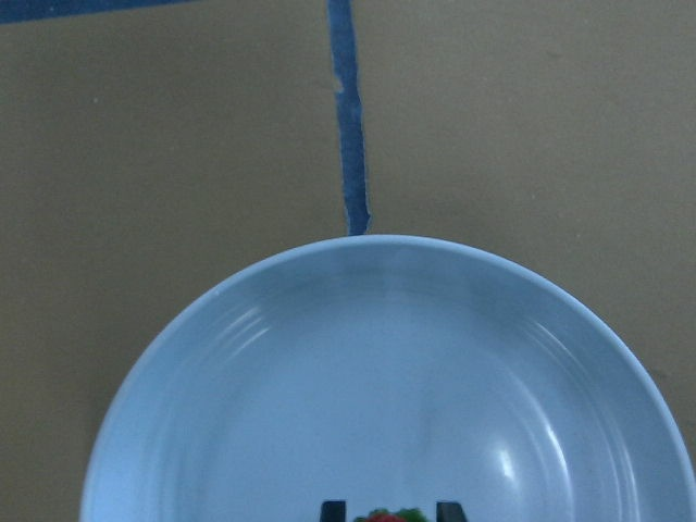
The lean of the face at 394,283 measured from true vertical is 47°.
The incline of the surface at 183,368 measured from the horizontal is 39°.
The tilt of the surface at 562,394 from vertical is 72°.
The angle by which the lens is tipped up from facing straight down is 3°.
